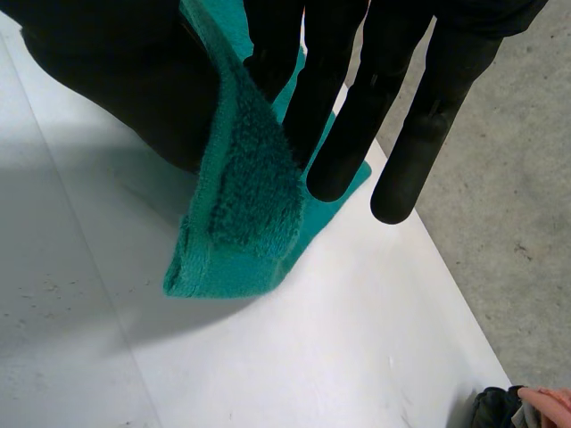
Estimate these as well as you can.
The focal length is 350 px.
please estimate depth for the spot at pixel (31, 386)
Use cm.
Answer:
Roughly 9.6 cm
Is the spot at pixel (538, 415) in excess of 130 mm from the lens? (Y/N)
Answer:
Y
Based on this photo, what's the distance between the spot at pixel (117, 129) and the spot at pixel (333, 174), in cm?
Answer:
Roughly 10.0 cm
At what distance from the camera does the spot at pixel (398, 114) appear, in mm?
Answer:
Roughly 592 mm
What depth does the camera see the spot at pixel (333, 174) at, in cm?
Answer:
Roughly 13.3 cm
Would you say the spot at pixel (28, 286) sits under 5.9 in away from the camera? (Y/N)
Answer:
Y
